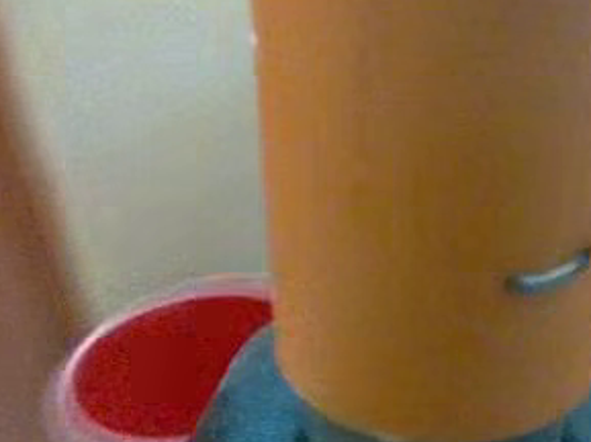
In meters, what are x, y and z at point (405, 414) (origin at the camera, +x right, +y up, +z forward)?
(0.008, -0.014, 0.057)

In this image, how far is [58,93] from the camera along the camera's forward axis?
2.950ft

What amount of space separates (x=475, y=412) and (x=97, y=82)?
89.4cm

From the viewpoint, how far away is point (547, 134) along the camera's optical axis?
0.06m

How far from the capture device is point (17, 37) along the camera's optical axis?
87.1cm

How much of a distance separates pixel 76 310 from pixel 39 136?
22.0 cm

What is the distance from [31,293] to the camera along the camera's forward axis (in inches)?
38.43

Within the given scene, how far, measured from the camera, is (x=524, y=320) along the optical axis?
5.8cm

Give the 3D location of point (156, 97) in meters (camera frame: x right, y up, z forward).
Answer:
(-0.152, 0.134, 0.934)

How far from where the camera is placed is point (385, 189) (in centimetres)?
6.0

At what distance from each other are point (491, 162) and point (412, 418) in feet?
0.06

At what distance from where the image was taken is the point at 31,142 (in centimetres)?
90.9

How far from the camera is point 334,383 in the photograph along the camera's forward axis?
0.06 m

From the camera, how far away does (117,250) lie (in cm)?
99.3

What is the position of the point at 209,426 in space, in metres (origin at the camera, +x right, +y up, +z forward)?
(-0.007, -0.018, 0.070)
